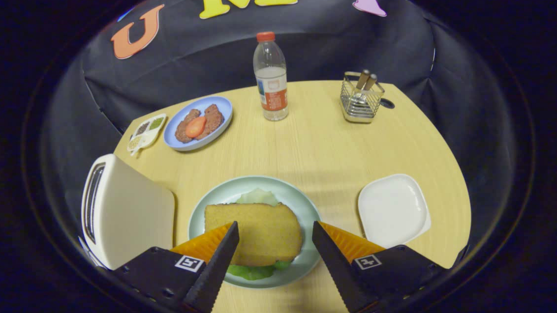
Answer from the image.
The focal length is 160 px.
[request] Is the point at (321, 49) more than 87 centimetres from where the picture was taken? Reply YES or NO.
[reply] NO.
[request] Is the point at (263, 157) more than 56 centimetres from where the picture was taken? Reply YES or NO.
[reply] NO.
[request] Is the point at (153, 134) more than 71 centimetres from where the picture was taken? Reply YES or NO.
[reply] NO.
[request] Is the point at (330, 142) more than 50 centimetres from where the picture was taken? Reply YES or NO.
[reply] NO.
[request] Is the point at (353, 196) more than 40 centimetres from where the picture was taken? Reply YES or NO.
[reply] NO.
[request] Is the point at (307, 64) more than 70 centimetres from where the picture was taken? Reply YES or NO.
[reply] NO.
